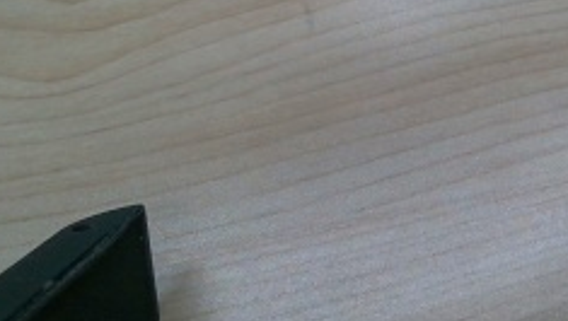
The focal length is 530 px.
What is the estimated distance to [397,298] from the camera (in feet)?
0.311

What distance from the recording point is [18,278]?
2.67 inches

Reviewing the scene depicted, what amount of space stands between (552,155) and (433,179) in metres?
0.026

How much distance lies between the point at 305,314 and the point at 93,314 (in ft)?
0.127

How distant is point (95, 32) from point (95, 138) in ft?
0.102

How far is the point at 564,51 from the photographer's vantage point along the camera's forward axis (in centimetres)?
11.7

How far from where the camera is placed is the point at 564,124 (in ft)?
0.353

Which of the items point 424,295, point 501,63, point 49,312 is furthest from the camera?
point 501,63

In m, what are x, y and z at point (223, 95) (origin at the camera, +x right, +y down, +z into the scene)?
(-0.013, -0.015, 0.123)

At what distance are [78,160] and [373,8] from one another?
7.6cm

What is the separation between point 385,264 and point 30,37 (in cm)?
10.3

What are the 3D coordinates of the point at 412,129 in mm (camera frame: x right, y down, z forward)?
(28, -7, 112)

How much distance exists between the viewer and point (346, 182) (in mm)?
108

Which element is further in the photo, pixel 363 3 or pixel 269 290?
pixel 363 3

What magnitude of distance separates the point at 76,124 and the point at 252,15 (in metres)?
0.048

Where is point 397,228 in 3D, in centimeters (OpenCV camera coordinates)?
(2.3, 1.3, 10.2)

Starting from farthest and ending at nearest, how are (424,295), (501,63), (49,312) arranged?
(501,63) → (424,295) → (49,312)

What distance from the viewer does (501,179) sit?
0.339 ft

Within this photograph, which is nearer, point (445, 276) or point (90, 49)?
point (445, 276)

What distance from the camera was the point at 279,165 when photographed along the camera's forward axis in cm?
11.2

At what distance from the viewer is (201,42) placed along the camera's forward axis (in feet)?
0.433

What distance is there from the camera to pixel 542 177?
102 mm

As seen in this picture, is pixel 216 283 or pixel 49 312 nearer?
pixel 49 312
